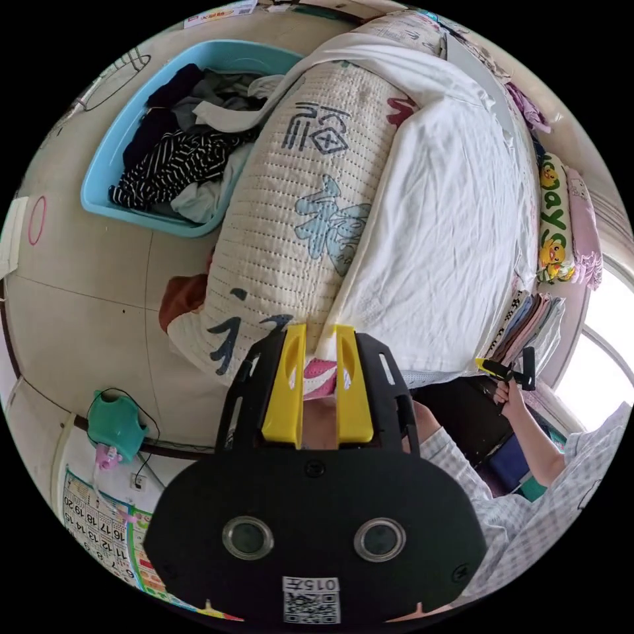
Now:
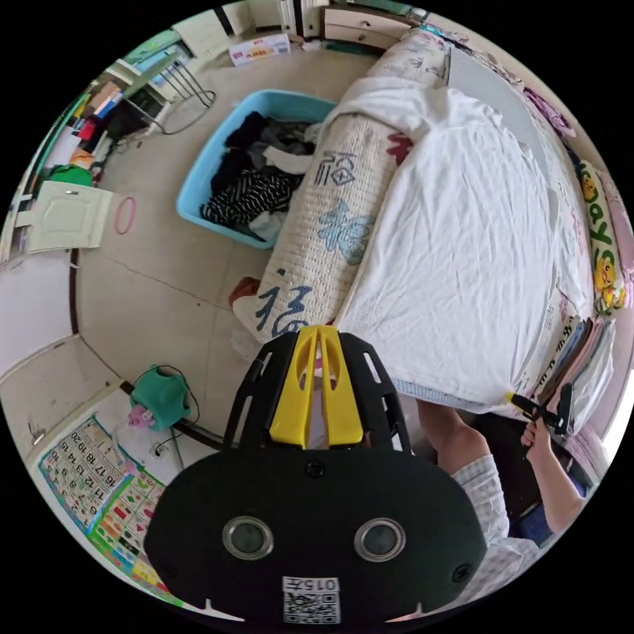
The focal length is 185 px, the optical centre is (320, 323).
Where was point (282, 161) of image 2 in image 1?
[218, 118]
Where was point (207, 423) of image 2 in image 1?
[170, 436]
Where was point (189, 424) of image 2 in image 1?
[153, 442]
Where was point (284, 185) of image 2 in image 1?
[219, 147]
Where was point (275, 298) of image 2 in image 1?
[237, 333]
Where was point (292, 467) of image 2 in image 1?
on the gripper
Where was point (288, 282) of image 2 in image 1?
[255, 309]
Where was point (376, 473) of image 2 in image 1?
on the gripper
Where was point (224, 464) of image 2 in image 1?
on the gripper
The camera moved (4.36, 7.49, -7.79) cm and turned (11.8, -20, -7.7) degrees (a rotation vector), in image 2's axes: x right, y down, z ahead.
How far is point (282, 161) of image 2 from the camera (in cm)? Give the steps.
Same point in image 1: (218, 118)
Lens distortion: too large to triangulate
Depth ≈ 39.6 cm
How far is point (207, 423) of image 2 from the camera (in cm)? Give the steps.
Same point in image 1: (170, 436)
Lens distortion: too large to triangulate
Depth ≈ 93.7 cm
